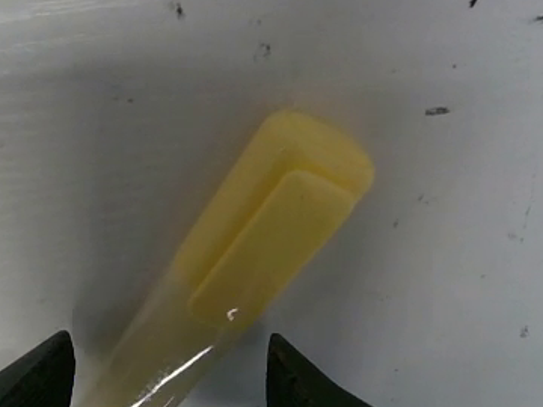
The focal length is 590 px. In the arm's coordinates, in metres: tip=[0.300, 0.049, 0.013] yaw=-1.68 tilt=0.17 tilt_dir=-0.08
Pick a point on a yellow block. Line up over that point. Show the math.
Yellow block: pixel (231, 273)
Spot straight below the gripper: (168, 347)
Error right in the picture ≈ 0.013 m
Error up in the picture ≈ 0.035 m
Picture right, in the arm's axes = (cos(yaw), sin(yaw)) = (cos(-1.68), sin(-1.68)) = (-0.109, -0.994)
Picture up, in the arm's axes = (-sin(yaw), cos(yaw)) = (0.994, -0.109)
Move = error right × picture right + error up × picture up = 0.013 × (-0.109, -0.994) + 0.035 × (0.994, -0.109) = (0.033, -0.017) m
Goal = tip + move = (0.300, 0.049) + (0.033, -0.017) = (0.333, 0.032) m
Length of the move = √(0.033² + (-0.017)²) = 0.037 m
Lined up before the move (within 0.02 m)? 0.037 ≥ 0.02, so no
